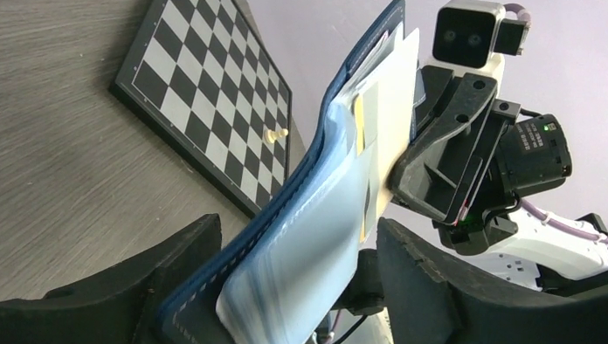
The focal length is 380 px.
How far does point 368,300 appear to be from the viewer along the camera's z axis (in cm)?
52.9

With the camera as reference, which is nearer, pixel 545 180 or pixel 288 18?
pixel 545 180

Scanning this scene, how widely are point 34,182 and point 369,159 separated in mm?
228

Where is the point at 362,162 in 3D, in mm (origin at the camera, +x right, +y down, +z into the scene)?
(22, -3, 139)

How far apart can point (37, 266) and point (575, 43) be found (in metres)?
0.805

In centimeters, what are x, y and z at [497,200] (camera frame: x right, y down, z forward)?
(17.6, 2.6, 34.2)

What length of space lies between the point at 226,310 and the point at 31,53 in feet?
0.905

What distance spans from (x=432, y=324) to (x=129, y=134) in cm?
32.5

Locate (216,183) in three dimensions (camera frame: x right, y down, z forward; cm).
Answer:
(-10.1, 1.4, 43.5)

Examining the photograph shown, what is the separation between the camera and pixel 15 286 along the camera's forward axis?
224 millimetres

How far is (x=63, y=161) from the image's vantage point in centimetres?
27.4

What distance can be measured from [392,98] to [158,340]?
124 millimetres

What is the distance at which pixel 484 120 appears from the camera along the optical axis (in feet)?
0.824

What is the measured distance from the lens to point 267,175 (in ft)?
1.764

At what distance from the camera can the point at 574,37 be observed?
63.9cm

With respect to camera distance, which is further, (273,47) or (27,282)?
(273,47)

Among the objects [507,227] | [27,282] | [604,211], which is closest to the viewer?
[27,282]

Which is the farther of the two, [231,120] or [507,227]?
[231,120]

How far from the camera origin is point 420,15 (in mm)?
663

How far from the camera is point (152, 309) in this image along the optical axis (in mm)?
78

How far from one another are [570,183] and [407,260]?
2.721 ft

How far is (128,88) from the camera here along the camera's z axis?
324mm

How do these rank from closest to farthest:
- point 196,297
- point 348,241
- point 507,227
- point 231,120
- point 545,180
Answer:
point 196,297
point 348,241
point 545,180
point 507,227
point 231,120
